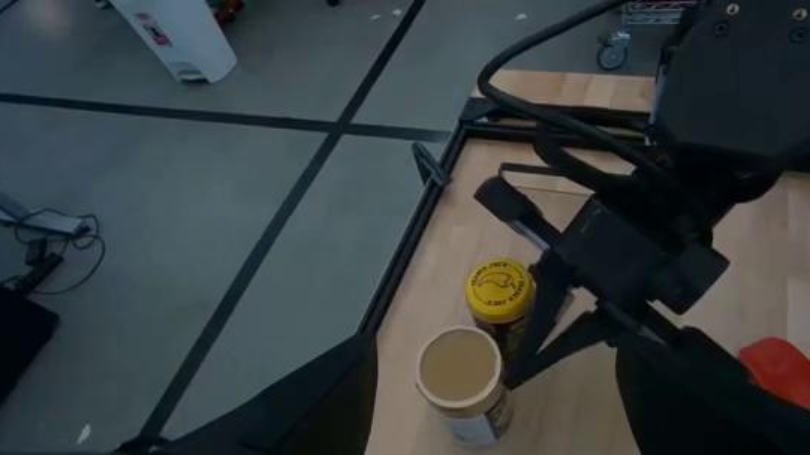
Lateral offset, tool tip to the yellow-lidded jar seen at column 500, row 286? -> For the yellow-lidded jar seen at column 500, row 286: 2.1 centimeters right.
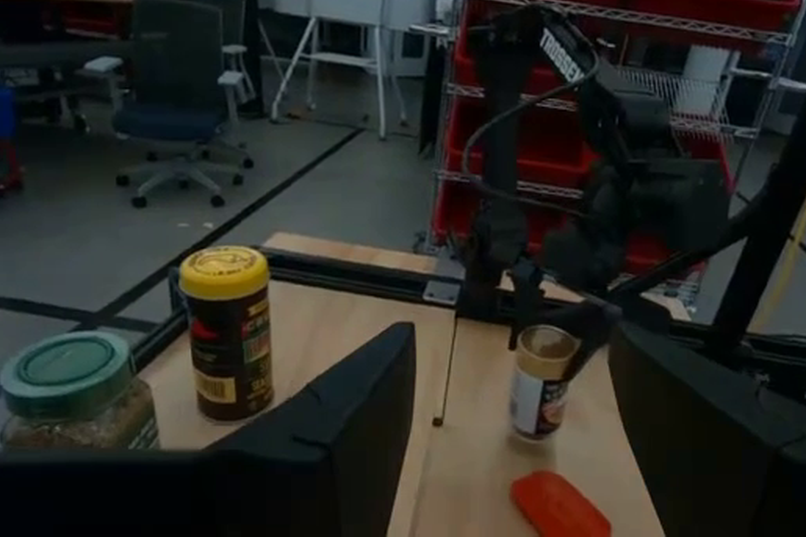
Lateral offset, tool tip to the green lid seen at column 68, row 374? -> For the green lid seen at column 68, row 374: 17.6 centimeters left.
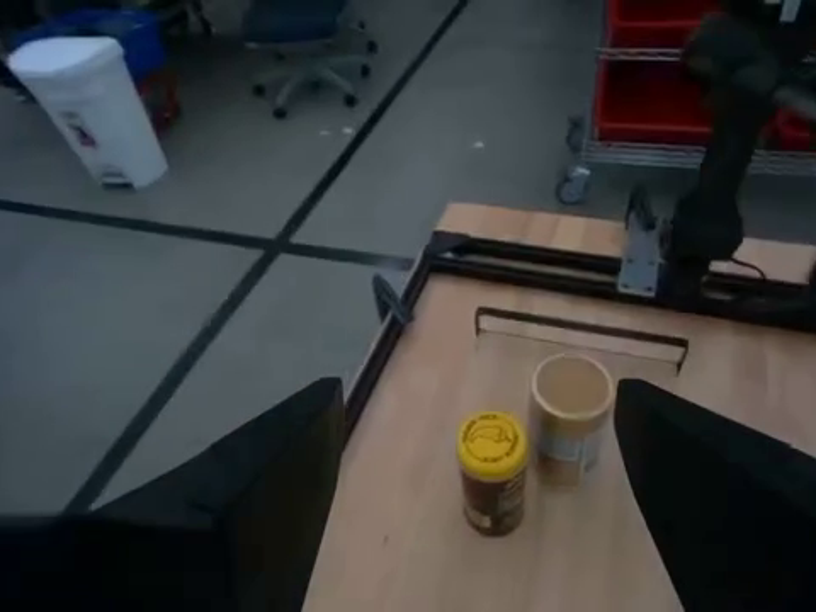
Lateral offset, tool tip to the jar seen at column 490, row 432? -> For the jar seen at column 490, row 432: 2.8 centimeters right.
